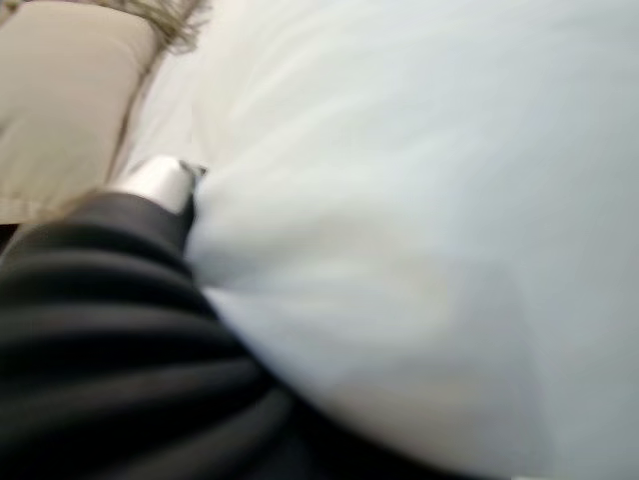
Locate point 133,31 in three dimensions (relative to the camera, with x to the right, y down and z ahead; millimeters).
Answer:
(-413, -466, 808)

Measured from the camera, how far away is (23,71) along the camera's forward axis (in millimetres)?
601

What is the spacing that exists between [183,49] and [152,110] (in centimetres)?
25.4

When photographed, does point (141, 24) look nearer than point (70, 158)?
No

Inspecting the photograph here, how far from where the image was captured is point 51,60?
25.20 inches

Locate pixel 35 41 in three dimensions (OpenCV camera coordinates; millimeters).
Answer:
(-558, -374, 686)

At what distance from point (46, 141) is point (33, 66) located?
0.211 m

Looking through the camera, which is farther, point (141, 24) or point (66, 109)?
point (141, 24)

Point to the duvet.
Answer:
(419, 221)

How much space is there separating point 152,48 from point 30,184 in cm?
48.7

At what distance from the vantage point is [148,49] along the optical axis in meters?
0.805

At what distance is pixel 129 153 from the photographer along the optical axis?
0.556 metres

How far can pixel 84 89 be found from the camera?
2.007 feet

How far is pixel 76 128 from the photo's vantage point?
21.65 inches

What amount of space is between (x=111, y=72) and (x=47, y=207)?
0.327m

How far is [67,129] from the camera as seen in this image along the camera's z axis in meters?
0.542

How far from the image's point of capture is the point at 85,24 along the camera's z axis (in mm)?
769
